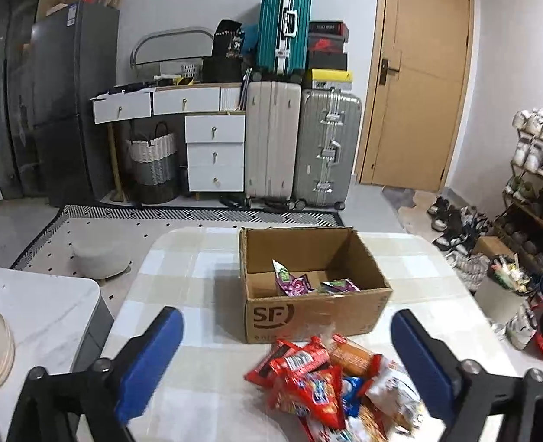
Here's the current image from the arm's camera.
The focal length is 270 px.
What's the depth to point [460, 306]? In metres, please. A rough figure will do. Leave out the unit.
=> 0.51
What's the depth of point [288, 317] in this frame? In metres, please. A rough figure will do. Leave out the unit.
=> 0.41
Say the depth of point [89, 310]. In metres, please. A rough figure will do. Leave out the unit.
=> 0.57
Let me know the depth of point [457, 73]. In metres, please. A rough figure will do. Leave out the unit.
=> 2.27
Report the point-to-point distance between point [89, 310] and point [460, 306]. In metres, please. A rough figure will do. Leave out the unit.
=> 0.96
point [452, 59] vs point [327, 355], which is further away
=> point [452, 59]
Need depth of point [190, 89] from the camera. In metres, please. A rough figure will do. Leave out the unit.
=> 1.67
